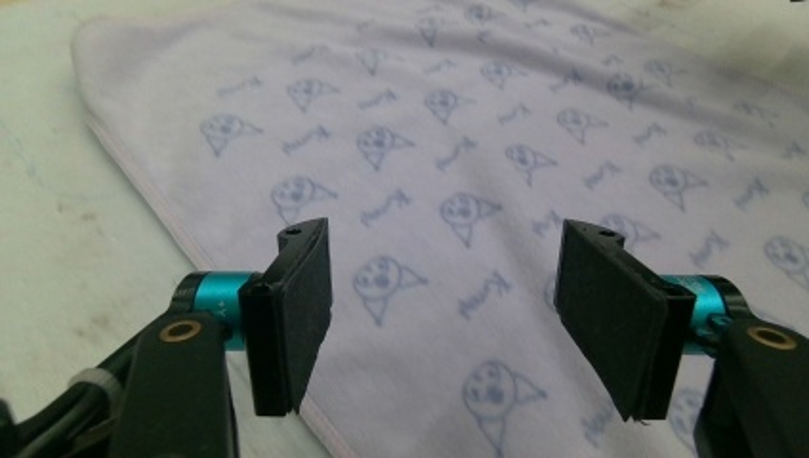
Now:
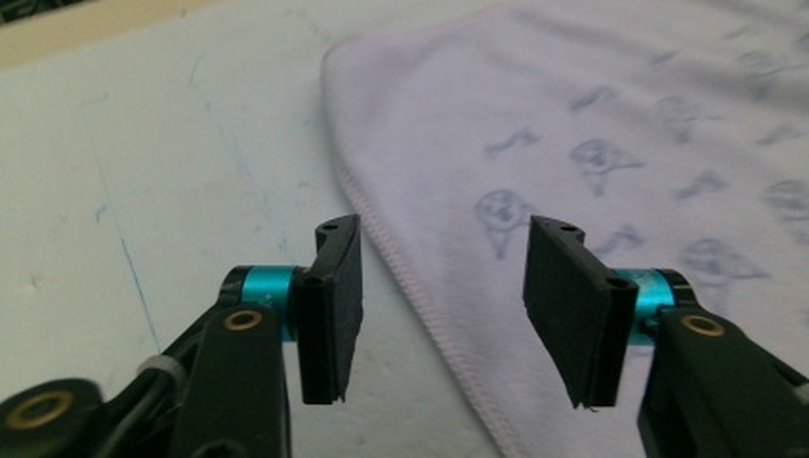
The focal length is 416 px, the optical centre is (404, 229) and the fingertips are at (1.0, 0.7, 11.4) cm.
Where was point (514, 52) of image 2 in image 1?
[256, 31]
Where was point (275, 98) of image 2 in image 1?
[31, 73]
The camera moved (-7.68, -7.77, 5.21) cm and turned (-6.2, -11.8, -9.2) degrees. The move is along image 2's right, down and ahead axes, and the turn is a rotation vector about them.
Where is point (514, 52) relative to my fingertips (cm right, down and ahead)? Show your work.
Match in image 1: (256, 31)
Lens distortion: small
Corrected for the turn = (256, 31) rotated by (6.2, 11.8, 9.2) degrees = (378, -32)
Disparity in x = 378 − 514 = -136 px
Pixels from centre = 378 − 404 = -26 px
Depth = (focal length × move right − pixels from centre × move ahead) ÷ disparity = (416 × (-7.68) − (-26) × 5.21) ÷ (-136) = (-3194.88 − (-135.46)) ÷ (-136) = -3059.42 ÷ (-136) = 22.5 cm
Right of the camera = (x − centre x) × depth ÷ focal length = (514 − 404) × 22.5 ÷ 416 = 5.9 cm
Down from the camera = (y − centre y) × depth ÷ focal length = (52 − 229) × 22.5 ÷ 416 = -9.6 cm
From the fingertips = (right, down, depth) − fingertips = (5.9, -9.6, 22.5) − (1.0, 0.7, 11.4) = (4.9, -10.3, 11.1) cm
Between the fingers? no
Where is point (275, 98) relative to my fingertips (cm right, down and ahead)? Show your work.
Match in image 1: (31, 73)
Lens distortion: small
Corrected for the turn = (31, 73) rotated by (6.2, 11.8, 9.2) degrees = (178, -2)
Disparity in y = -2 − 98 = -100 px
Pixels from centre = -2 − 229 = -231 px
Depth = (focal length × move down − pixels from centre × move ahead) ÷ disparity = (416 × (-7.77) − (-231) × 5.21) ÷ (-100) = (-3232.32 − (-1203.51)) ÷ (-100) = -2028.81 ÷ (-100) = 20.3 cm
Right of the camera = (x − centre x) × depth ÷ focal length = (275 − 404) × 20.3 ÷ 416 = -6.3 cm
Down from the camera = (y − centre y) × depth ÷ focal length = (98 − 229) × 20.3 ÷ 416 = -6.4 cm
From the fingertips = (right, down, depth) − fingertips = (-6.3, -6.4, 20.3) − (1.0, 0.7, 11.4) = (-7.3, -7.1, 8.9) cm
Between the fingers? no
